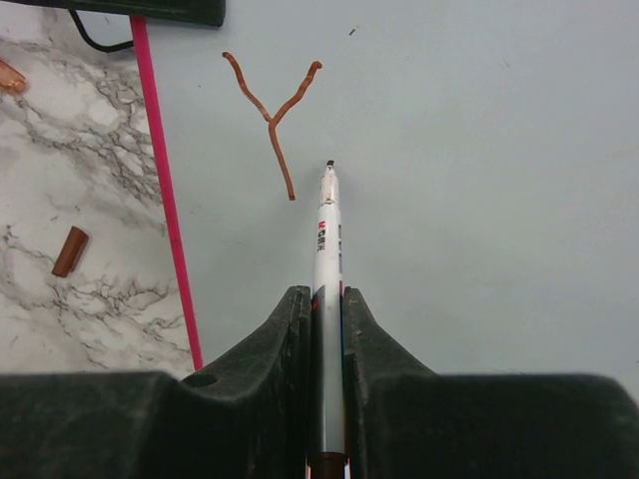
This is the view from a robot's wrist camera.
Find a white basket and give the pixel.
I can't find the white basket in this picture.
Which has the larger depth value, the surface at <48, 136> or the surface at <589, 89>? Answer in a sentence.
Comparing the surface at <48, 136> with the surface at <589, 89>, the object at greater depth is the surface at <48, 136>.
What's the depth to the white marker @ <325, 239>? Answer in a sentence.
Measured from the camera, the white marker @ <325, 239> is 6.3 inches away.
Not the pixel distance, the real one: how far is the surface at <327, 106> from the surface at <289, 37>? Reply in plain English.
Straight-line distance, the surface at <327, 106> to the surface at <289, 37>: 1.3 inches.
